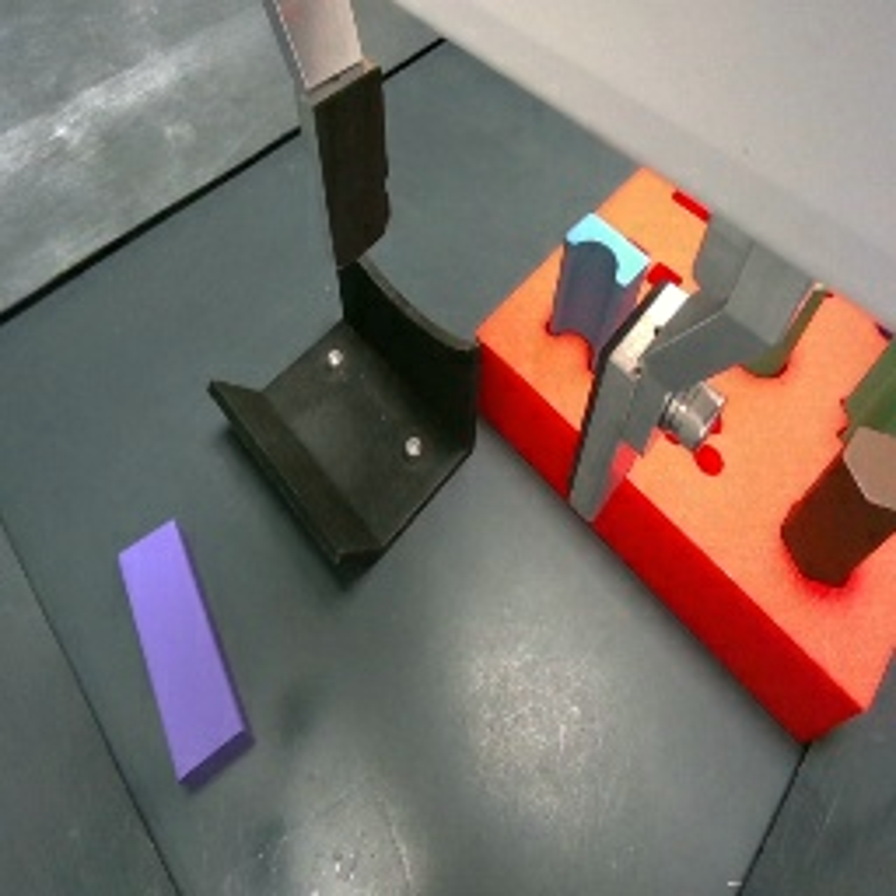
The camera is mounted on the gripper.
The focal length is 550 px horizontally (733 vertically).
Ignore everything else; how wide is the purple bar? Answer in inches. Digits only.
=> 1.4
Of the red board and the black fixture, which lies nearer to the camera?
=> red board
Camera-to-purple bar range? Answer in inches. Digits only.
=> 10.6
